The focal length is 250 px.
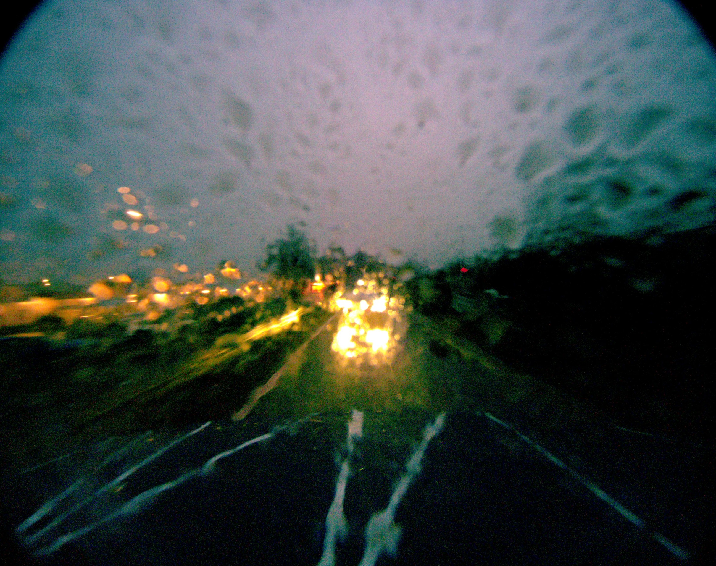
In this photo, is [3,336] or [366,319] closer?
[366,319]

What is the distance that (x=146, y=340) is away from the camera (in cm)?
1474

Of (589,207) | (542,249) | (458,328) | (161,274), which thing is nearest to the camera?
(589,207)

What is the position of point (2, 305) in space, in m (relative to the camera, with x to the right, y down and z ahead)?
(-36.55, 2.00, 25.75)

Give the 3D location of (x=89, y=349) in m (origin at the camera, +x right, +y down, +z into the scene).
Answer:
(-13.80, 3.24, 12.86)

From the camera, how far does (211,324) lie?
20.0 m

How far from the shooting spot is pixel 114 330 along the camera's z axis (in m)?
23.5

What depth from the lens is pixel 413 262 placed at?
19627mm

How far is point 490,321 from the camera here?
6444mm

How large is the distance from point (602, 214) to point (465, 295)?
2312 cm

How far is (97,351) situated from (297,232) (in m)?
13.1

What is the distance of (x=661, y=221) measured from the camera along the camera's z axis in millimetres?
3168

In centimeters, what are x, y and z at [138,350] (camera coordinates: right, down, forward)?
(-1261, 367, 1438)

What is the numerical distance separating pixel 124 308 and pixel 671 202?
49.7 metres

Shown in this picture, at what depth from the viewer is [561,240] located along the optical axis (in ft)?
11.0

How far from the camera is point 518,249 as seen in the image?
4.38 m

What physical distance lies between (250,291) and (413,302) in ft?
192

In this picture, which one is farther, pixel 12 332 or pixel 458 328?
pixel 12 332

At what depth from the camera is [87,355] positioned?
465 inches

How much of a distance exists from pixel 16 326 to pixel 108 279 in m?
43.6

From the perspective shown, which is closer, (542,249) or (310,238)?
(542,249)

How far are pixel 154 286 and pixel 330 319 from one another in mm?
42756

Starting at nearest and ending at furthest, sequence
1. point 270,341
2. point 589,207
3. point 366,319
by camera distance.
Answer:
point 589,207
point 270,341
point 366,319
